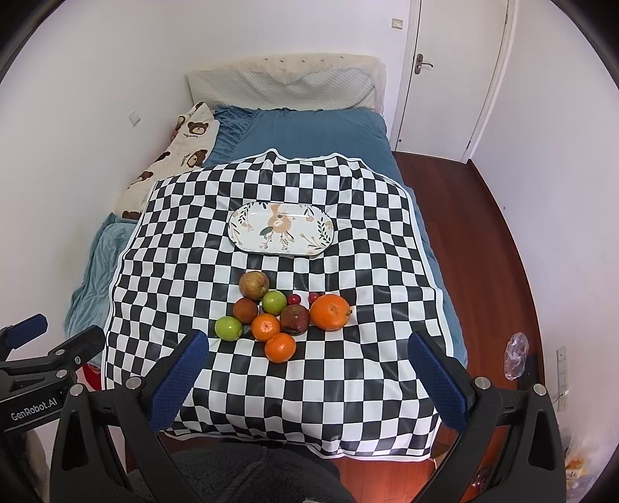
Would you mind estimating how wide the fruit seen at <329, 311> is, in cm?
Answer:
8.0 centimetres
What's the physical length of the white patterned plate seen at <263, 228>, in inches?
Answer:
10.9 inches
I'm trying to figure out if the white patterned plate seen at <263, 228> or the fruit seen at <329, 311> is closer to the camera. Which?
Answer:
the fruit
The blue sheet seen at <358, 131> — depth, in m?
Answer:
1.357 metres
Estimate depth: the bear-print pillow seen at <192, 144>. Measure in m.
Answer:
1.258 metres
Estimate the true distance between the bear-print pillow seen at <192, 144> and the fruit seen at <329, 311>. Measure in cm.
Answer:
139.8 centimetres
